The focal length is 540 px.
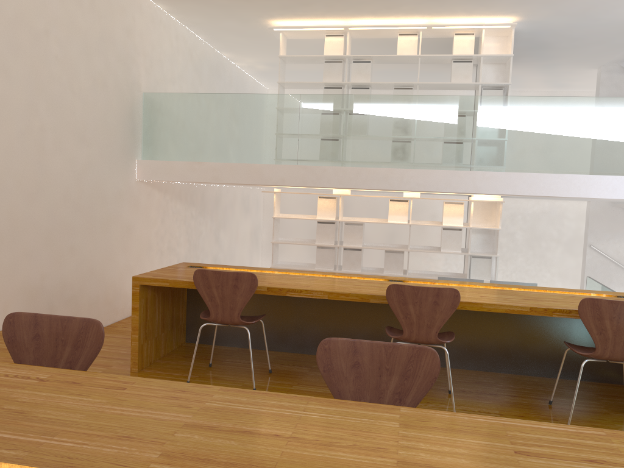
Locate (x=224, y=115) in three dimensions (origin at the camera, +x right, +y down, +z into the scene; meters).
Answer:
(-0.97, -1.31, 5.98)

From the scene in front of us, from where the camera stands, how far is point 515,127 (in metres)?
5.44

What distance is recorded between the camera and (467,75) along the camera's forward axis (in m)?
6.60

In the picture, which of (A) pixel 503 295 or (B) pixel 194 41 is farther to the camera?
(B) pixel 194 41

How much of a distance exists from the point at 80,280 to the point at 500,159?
431 cm

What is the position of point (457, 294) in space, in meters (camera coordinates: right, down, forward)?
(0.77, 0.32, 2.84)

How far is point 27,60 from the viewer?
432 cm

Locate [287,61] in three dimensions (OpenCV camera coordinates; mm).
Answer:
(-317, -2272, 7108)

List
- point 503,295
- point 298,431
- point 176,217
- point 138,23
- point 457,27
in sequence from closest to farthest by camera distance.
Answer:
point 298,431 → point 503,295 → point 138,23 → point 457,27 → point 176,217

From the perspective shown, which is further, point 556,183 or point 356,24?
point 356,24

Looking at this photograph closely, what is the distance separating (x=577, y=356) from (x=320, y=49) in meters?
5.91

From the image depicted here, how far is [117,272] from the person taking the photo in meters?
5.84

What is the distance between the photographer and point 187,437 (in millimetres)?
1201

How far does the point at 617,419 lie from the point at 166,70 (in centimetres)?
593

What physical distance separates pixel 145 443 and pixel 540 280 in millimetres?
10469

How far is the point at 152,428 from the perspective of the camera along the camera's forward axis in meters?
1.24

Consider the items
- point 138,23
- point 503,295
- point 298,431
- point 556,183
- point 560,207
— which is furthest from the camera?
point 560,207

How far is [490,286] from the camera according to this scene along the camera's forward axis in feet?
11.6

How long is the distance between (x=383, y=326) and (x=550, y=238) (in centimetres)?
777

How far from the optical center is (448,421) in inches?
52.9

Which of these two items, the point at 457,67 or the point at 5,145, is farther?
the point at 457,67

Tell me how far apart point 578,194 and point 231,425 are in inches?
195

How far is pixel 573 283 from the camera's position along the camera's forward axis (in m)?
10.4
